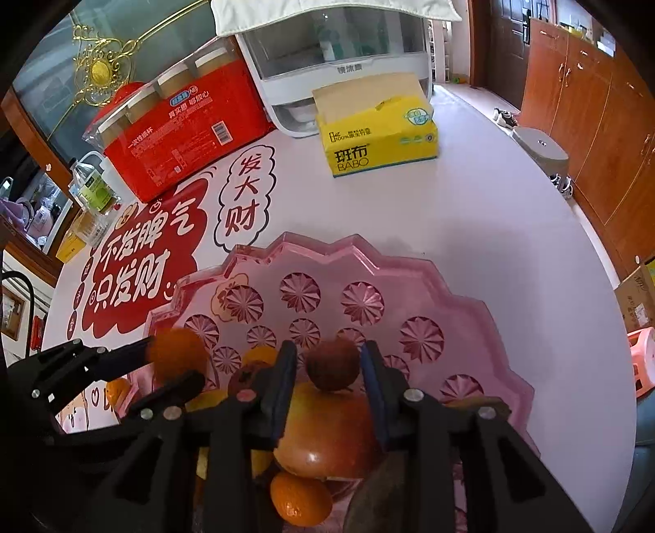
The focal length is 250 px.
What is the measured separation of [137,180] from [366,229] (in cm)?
40.9

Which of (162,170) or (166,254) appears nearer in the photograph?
(166,254)

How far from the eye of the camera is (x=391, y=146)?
240mm

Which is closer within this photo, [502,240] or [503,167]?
[502,240]

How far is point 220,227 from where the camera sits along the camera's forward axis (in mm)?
283

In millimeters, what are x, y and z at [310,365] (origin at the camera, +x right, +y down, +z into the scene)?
(-9, 41, 118)

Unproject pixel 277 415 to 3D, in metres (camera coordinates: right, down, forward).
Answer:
(-0.017, 0.044, 0.074)

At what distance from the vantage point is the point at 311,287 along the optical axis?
0.163m

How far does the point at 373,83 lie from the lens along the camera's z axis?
0.219 m

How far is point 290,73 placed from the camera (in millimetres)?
230

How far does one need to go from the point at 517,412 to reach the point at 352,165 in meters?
0.270

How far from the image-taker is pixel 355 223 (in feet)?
0.786

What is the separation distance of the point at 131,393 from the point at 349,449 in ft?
0.546

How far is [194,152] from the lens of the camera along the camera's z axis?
1.103ft

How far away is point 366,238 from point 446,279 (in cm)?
8.2

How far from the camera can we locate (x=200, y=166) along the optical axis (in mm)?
363

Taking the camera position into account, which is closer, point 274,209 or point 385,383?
point 385,383

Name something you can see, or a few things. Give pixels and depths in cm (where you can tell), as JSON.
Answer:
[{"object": "apple", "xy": [328, 435], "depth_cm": 10.3}, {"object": "pink scalloped plate", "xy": [328, 242]}, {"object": "yellow tissue box", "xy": [381, 135], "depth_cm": 22.9}, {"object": "small mandarin", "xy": [301, 498]}, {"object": "orange", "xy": [178, 353], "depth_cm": 13.1}, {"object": "red-brown rough fruit", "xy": [334, 365], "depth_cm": 11.5}]
